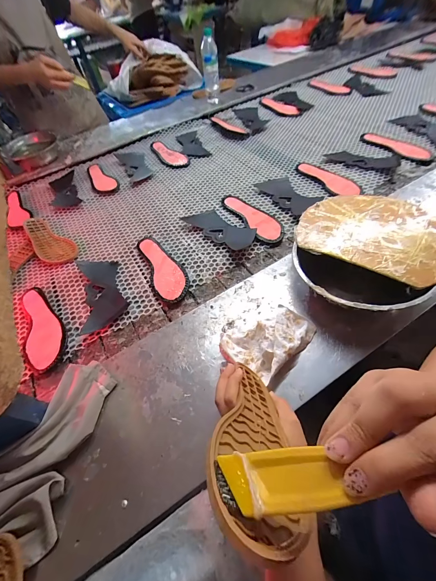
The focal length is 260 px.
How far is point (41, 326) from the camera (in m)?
0.529
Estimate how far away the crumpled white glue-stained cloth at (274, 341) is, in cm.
41.2
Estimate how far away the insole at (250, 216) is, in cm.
65.5
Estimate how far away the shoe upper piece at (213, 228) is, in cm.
63.6
